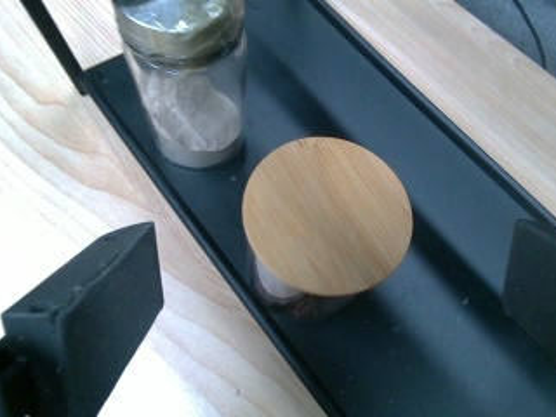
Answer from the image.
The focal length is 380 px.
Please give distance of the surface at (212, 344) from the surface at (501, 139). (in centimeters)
Roughly 26.5 cm.
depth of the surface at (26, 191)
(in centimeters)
Its depth is about 24.8 cm.
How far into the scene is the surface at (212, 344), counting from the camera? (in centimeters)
I'd say 21.8 cm.
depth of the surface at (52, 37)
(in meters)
Maybe 0.236 m.
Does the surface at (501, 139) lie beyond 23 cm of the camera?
yes
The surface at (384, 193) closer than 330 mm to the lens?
yes
